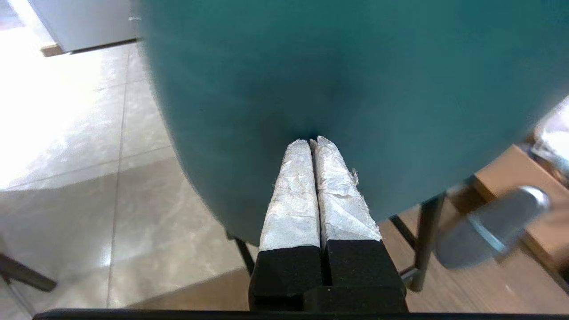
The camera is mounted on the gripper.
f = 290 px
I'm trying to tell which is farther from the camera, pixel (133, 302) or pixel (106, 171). Pixel (106, 171).
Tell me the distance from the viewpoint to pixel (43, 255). 35.8 inches.
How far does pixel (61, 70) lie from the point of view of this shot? 66.9 inches.
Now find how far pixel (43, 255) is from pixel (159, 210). 14.3 inches.
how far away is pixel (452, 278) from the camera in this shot 32.0 inches.
